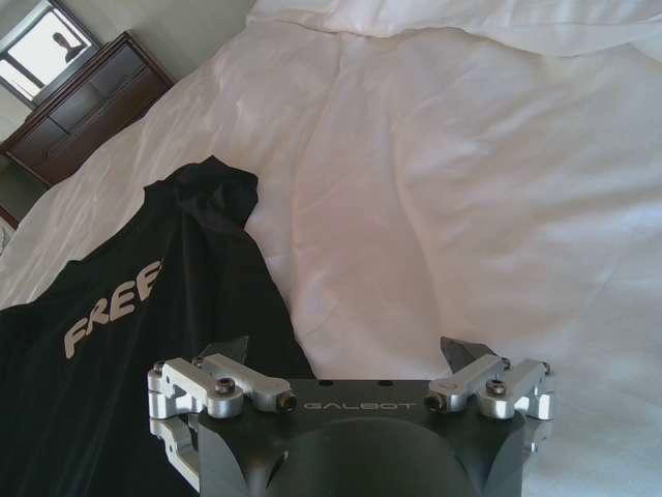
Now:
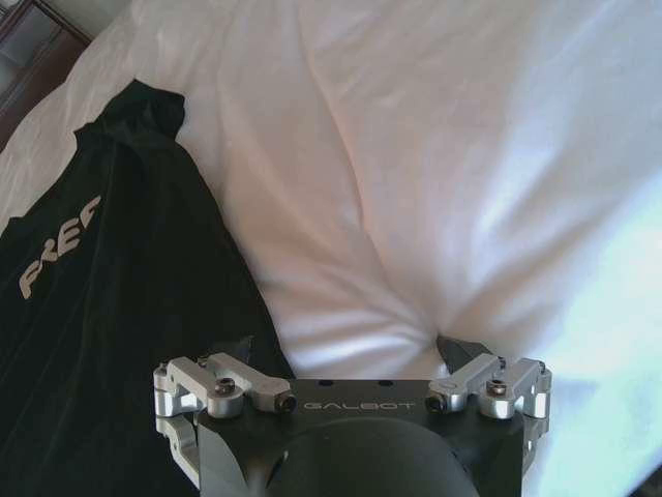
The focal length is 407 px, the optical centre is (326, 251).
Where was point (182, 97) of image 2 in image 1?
[255, 178]
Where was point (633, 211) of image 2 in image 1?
out of view
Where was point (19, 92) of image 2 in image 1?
[98, 118]
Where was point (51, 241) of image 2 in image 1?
[104, 301]
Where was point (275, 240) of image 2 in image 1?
hidden
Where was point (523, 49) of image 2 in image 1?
out of view
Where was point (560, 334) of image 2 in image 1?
out of view
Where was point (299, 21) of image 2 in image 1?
[391, 131]
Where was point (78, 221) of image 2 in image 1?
[133, 284]
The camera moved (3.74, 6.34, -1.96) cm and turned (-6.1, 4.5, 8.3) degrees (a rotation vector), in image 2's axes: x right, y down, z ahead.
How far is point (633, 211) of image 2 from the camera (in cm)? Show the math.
Same point in image 1: out of view, so can't triangulate
Depth ≈ 16.1 cm
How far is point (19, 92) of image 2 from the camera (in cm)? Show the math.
Same point in image 1: (98, 118)
Lens distortion: small
With the camera's turn undone = (98, 118) rotated by (6.1, -4.5, -8.3) degrees = (22, 100)
Shift in y = 100 - 92 = 8 px, too small to triangulate
Depth ≈ 249.1 cm
